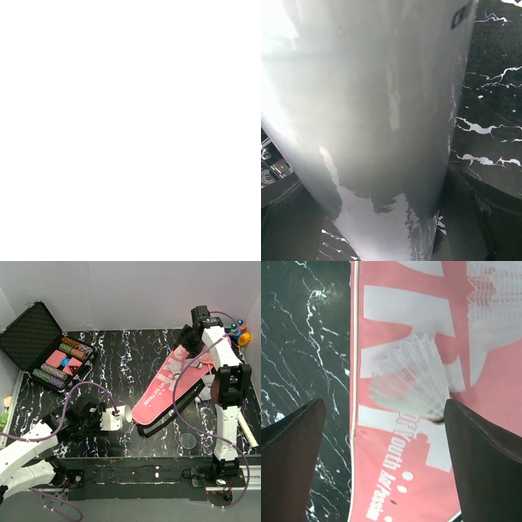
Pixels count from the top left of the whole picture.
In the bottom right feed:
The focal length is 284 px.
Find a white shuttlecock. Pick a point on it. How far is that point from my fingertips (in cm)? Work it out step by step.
Where the fingertips would meet: at (384, 405), depth: about 14.9 cm
White shuttlecock: at (413, 378), depth: about 23.9 cm
Forward = object depth - fingertip depth = 23.9 - 14.9 = 9.0 cm
Right of the fingertips: about 2.4 cm
Down from the fingertips: about -1.1 cm
Straight-line distance = sqrt(forward^2 + right^2 + down^2) = sqrt(9.0^2 + 2.4^2 + (-1.1)^2) = 9.4 cm
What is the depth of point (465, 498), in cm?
11.1
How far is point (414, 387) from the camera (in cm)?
24.3
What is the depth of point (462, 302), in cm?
19.9
